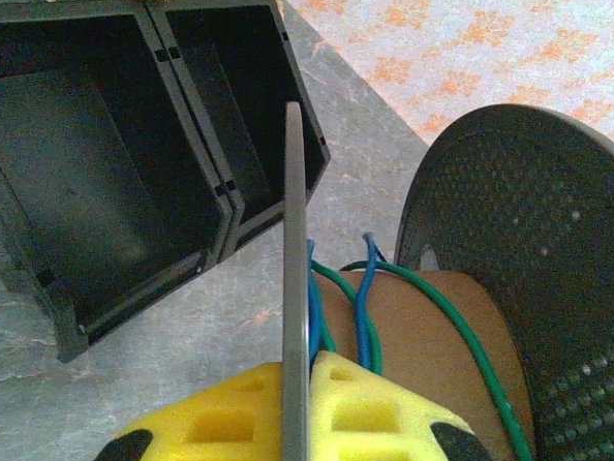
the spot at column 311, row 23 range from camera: 48.1 cm.
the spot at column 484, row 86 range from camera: 54.6 cm.
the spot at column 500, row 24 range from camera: 45.2 cm.
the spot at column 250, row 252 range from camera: 38.2 cm.
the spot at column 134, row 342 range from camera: 29.4 cm.
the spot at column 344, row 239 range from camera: 49.0 cm.
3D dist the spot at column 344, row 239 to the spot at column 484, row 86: 28.6 cm.
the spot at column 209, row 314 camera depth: 34.2 cm.
